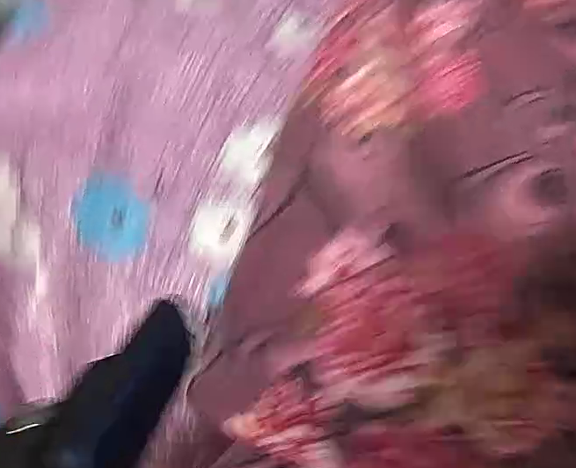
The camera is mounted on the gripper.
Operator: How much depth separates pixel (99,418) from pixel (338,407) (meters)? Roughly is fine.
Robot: 0.02
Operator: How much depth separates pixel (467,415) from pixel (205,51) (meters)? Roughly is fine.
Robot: 0.08
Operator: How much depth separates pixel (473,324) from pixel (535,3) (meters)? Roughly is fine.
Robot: 0.04
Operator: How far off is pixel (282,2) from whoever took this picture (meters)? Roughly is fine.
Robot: 0.17
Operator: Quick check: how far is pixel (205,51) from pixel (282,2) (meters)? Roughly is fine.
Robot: 0.03
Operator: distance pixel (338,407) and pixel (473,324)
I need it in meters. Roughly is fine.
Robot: 0.03
